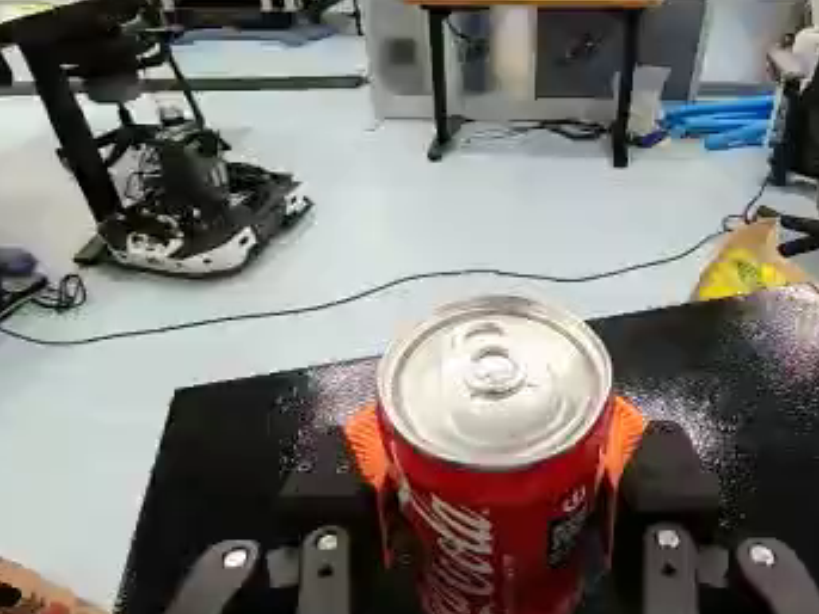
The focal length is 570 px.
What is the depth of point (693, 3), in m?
2.695
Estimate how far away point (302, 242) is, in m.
2.104
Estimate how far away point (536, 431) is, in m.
0.128
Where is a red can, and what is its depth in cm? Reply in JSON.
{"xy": [495, 402], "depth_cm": 13.3}
